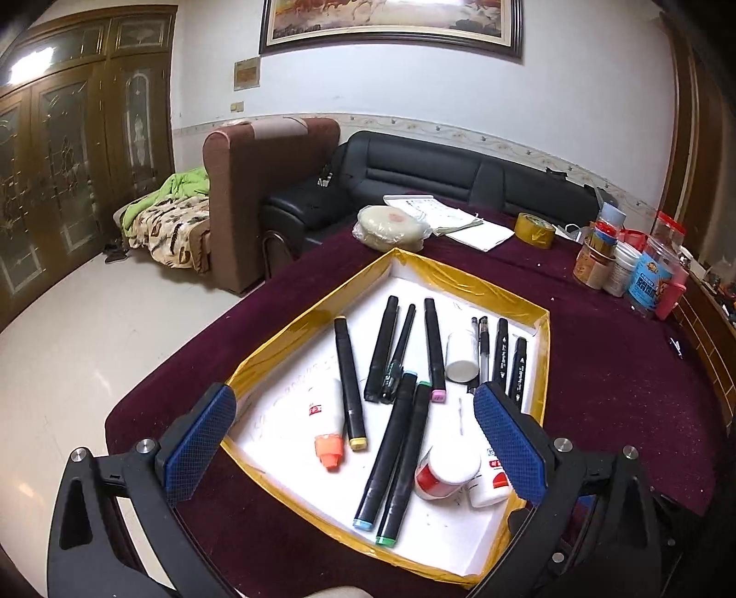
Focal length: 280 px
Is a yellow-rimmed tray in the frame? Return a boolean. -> true
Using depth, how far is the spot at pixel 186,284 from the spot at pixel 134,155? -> 171.5 cm
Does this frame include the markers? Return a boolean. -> true
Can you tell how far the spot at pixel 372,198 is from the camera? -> 149.8 cm
